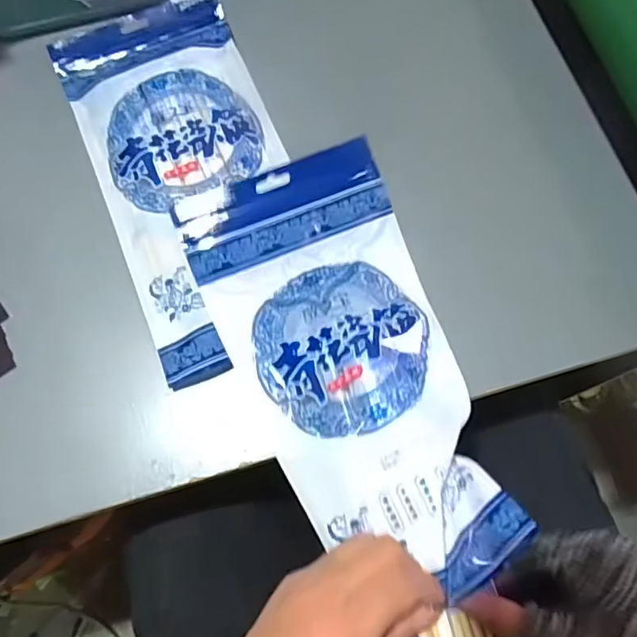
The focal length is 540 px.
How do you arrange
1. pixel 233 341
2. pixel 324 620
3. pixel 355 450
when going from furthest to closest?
1. pixel 233 341
2. pixel 355 450
3. pixel 324 620

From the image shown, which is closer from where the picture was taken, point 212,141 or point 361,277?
point 361,277

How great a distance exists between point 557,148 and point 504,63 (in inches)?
3.56

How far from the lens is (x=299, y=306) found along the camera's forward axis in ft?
1.231

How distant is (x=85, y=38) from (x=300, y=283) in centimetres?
29.2

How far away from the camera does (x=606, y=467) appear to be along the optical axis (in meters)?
0.904

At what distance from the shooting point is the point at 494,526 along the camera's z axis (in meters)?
0.315

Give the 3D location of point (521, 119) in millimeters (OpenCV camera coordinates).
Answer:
(178, -173, 471)

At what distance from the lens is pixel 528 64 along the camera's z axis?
45.6cm

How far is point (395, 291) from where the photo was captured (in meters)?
0.380

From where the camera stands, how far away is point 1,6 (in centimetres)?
45.4

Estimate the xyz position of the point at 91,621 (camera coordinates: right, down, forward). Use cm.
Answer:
(-34.8, 46.4, 83.1)

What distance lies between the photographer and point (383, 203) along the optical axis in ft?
1.292

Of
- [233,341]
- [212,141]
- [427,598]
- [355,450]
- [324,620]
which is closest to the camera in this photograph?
[324,620]

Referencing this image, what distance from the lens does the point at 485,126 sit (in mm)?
500

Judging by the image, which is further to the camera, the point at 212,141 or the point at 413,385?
the point at 212,141

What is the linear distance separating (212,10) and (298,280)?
25.9 cm

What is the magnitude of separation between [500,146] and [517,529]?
1.108ft

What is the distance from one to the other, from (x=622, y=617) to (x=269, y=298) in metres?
0.275

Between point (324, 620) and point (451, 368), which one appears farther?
point (451, 368)

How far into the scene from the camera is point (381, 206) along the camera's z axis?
39.4 cm

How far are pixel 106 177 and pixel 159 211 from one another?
0.062m

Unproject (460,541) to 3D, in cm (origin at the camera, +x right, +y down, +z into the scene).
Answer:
(8.0, 12.5, 30.1)
